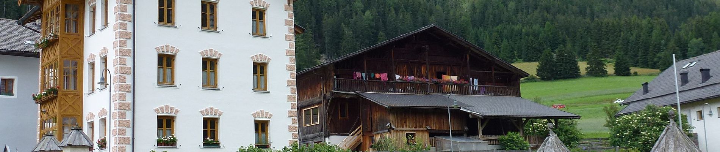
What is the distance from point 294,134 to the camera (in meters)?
31.1

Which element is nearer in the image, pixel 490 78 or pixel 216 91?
pixel 216 91

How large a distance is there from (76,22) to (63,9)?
749 millimetres

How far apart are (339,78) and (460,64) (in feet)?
28.2

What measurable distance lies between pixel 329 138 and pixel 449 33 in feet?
30.7

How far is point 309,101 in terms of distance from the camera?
43.6 m

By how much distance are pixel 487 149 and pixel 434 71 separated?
25.7 feet

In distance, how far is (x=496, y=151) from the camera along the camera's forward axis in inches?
1471

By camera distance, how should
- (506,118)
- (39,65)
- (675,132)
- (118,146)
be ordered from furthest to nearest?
1. (506,118)
2. (39,65)
3. (118,146)
4. (675,132)

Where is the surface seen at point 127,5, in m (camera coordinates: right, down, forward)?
(-8.41, -2.54, 27.98)

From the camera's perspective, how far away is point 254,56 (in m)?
30.7

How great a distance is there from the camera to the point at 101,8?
29.4m

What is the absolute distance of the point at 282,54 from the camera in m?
31.4

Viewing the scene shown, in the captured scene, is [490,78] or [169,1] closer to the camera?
[169,1]

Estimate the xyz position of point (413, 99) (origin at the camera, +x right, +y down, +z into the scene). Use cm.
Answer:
(280, 125, 4072)

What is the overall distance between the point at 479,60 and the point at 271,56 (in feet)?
64.4

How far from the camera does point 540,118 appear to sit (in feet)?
133

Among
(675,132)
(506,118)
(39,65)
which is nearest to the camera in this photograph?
(675,132)

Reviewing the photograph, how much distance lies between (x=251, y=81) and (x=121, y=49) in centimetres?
525

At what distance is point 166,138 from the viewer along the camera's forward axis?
27969 mm

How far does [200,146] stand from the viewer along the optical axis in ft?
94.4

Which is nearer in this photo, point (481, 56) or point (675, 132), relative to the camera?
point (675, 132)

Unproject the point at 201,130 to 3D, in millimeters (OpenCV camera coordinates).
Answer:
(-5934, 2035, 28938)
